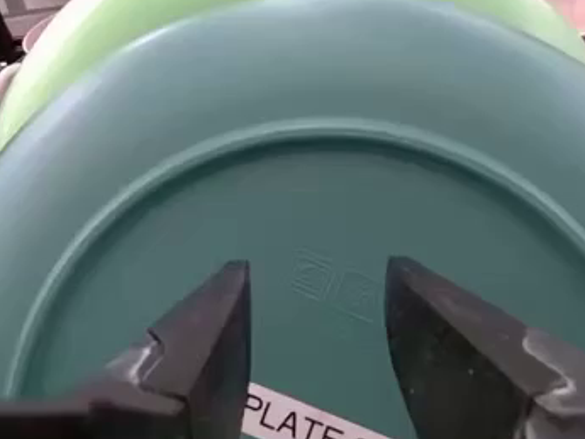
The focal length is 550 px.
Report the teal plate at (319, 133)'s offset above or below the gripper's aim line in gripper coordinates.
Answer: up 31mm
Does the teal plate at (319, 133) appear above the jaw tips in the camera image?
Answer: yes
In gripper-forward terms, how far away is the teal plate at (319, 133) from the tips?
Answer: 5mm
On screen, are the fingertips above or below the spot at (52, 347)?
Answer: above
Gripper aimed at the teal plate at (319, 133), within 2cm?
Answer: no
